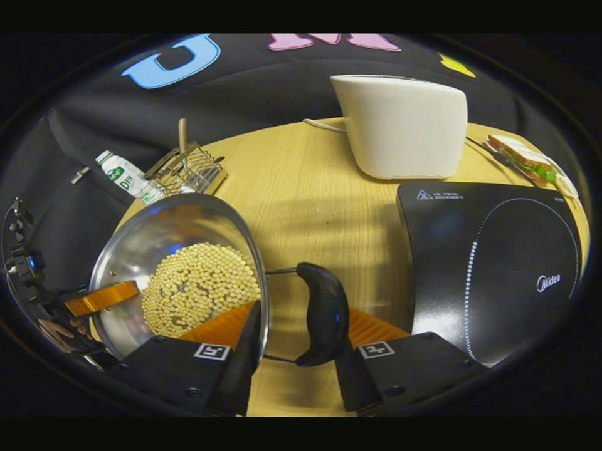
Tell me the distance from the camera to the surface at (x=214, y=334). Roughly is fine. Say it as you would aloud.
Eight centimetres
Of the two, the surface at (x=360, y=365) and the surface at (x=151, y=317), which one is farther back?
The surface at (x=151, y=317)
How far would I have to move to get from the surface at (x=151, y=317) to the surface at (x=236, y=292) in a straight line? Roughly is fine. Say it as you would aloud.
Fifteen centimetres
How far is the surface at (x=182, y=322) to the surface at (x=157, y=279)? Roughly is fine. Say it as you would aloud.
Nine centimetres
